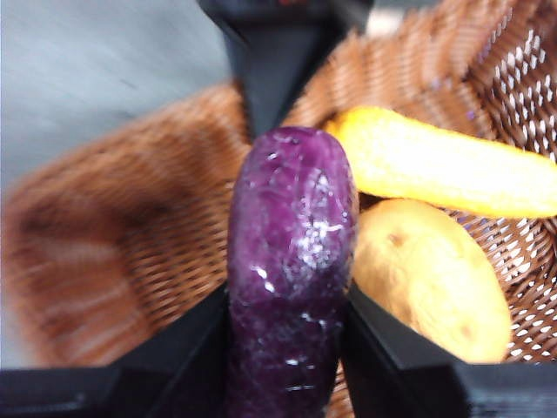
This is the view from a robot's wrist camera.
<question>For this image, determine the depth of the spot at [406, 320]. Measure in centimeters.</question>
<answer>Looks like 17.7 centimeters.</answer>
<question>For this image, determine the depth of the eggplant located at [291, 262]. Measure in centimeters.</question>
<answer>Looks like 9.1 centimeters.</answer>
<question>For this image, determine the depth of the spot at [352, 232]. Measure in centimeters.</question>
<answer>Looks like 9.7 centimeters.</answer>
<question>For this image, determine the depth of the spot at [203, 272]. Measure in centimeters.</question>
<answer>Looks like 22.8 centimeters.</answer>
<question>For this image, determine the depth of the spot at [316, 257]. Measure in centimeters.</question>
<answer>Looks like 9.3 centimeters.</answer>
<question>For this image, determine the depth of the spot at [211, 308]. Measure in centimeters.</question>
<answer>Looks like 10.5 centimeters.</answer>
